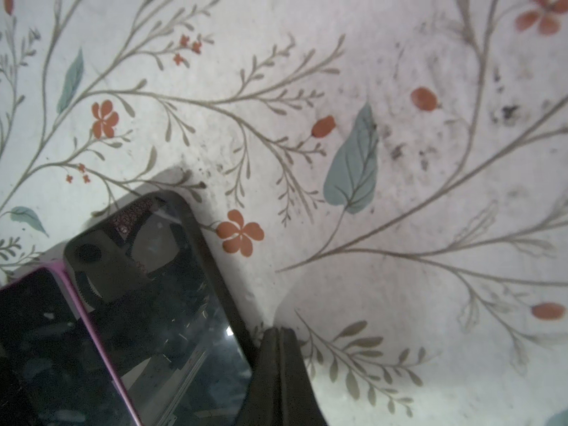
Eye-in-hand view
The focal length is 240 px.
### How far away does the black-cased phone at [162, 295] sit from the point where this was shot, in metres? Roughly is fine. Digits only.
0.10

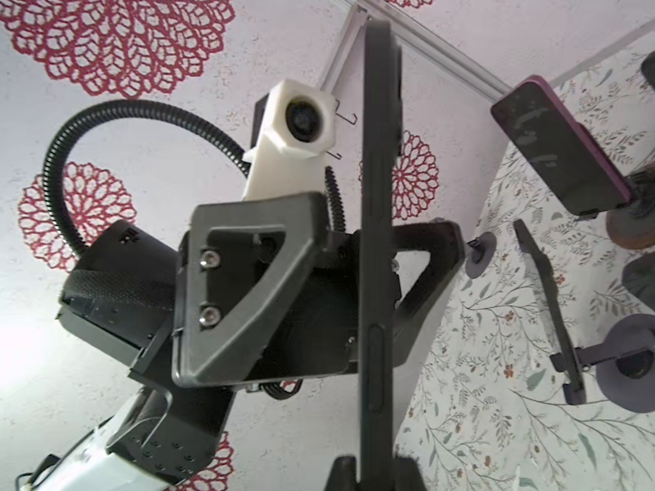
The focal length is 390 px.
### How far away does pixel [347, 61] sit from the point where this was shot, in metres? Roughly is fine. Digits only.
0.75

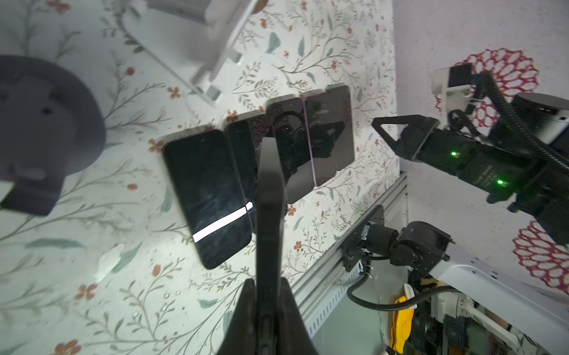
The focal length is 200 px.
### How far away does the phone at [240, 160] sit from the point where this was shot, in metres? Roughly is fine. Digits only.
0.25

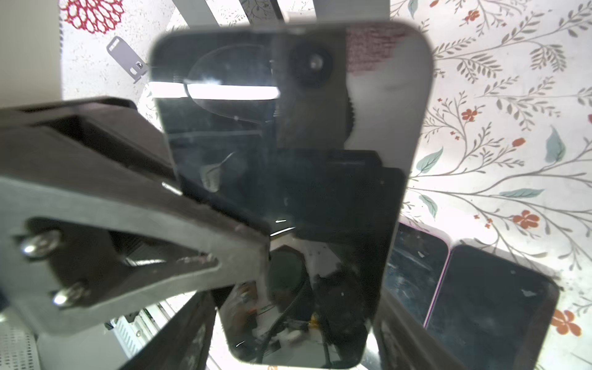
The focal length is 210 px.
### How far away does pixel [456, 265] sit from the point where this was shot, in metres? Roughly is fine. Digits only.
0.19

